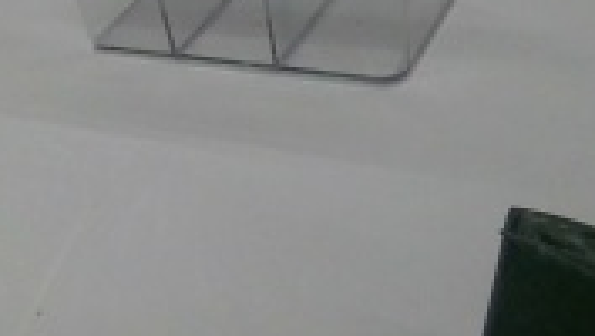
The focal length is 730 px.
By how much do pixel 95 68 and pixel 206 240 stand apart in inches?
4.32

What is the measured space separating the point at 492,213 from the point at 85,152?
0.414ft

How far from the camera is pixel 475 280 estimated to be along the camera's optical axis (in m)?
0.181

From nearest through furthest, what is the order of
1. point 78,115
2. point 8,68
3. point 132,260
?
point 132,260, point 78,115, point 8,68

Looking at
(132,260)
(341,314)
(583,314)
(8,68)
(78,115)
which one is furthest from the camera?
(8,68)

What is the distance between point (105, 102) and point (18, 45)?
0.232 ft

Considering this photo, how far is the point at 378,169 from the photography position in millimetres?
215

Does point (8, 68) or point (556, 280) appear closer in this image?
point (556, 280)

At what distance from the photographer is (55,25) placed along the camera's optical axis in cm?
31.0

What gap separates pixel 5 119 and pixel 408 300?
164 millimetres

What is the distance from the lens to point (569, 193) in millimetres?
200

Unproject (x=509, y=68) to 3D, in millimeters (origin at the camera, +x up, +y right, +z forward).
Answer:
(29, 62, 242)

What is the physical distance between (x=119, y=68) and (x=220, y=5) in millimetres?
53

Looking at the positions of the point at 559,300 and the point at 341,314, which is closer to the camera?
the point at 559,300

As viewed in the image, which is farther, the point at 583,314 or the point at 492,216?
the point at 492,216

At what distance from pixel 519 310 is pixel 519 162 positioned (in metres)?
0.116

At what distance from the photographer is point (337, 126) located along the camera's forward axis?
23.2 cm

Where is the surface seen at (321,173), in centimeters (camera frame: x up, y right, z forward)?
(-0.2, 0.6, 21.6)

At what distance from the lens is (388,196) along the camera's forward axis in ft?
0.676

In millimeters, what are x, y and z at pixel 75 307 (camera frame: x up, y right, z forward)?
(-37, -59, 187)

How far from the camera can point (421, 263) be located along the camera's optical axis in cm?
18.7

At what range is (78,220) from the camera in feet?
0.698

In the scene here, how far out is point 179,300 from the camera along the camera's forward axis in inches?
7.28
